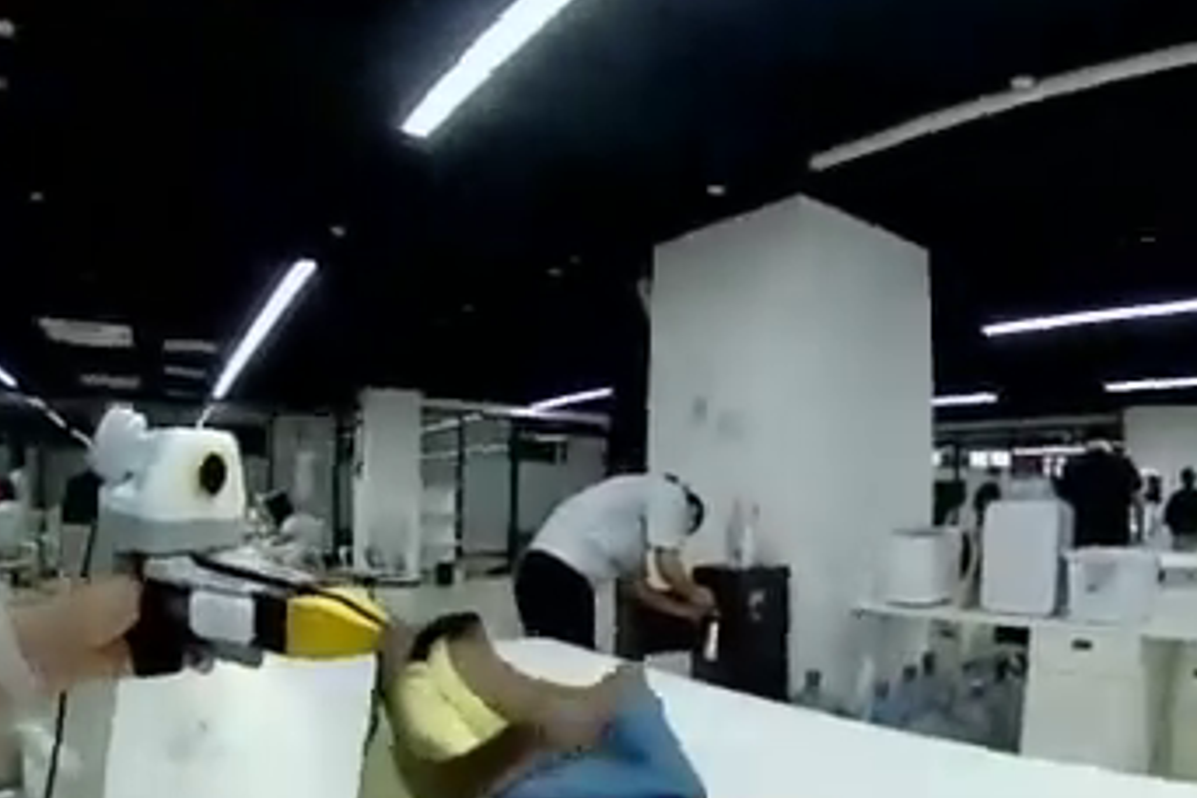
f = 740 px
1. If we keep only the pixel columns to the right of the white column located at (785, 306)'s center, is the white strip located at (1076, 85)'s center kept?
yes
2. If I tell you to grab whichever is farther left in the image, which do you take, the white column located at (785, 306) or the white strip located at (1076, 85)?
the white column
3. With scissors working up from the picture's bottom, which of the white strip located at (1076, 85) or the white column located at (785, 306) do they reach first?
the white column
